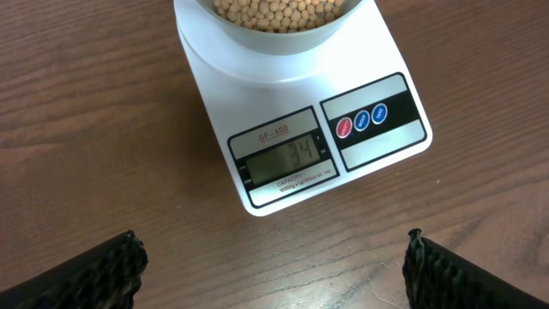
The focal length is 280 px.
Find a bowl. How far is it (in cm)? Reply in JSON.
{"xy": [280, 44], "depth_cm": 17.2}
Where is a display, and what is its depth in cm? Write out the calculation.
Pixel: (294, 154)
Edges: (250, 172), (314, 147)
Apparent span = √((314 − 250)² + (172 − 147)²) = 69 px
True span ≈ 5.1 cm
Depth = focal length × true span / apparent span = 280 × 5.1 / 69 = 20.7 cm
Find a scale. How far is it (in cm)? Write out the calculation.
Pixel: (317, 115)
Edges: (208, 112), (392, 39)
Apparent span = √((392 − 208)² + (112 − 39)²) = 198 px
True span ≈ 15.0 cm
Depth = focal length × true span / apparent span = 280 × 15.0 / 198 = 21.2 cm
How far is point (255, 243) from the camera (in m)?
0.211
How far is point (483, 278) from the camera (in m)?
0.067
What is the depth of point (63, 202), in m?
0.212
